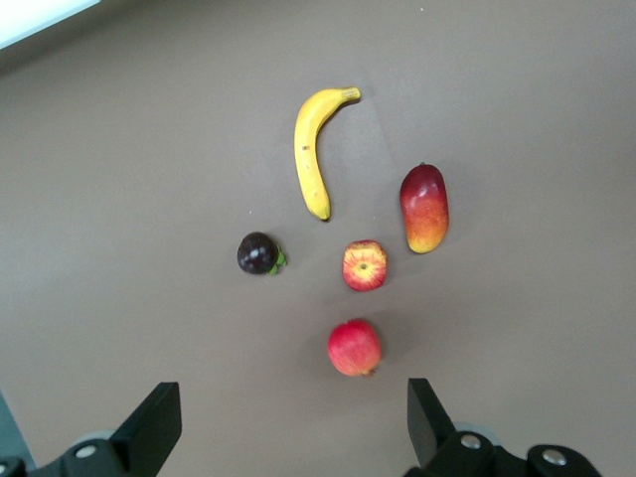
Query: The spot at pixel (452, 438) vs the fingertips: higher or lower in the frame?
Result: Lower
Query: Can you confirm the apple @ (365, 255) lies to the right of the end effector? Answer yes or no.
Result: Yes
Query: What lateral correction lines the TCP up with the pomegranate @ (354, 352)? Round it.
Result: 6 centimeters right
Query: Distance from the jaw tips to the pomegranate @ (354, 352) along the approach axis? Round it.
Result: About 36 centimeters
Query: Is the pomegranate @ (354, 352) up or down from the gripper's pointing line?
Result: Down
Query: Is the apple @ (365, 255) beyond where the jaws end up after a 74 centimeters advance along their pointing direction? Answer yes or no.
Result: No
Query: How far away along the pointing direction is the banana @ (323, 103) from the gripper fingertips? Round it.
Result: About 39 centimeters
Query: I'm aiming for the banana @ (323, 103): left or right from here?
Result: Right
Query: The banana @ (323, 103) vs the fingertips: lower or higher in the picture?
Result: Higher
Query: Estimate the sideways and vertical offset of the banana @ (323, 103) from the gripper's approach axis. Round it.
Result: 1 centimeter right, then 22 centimeters up
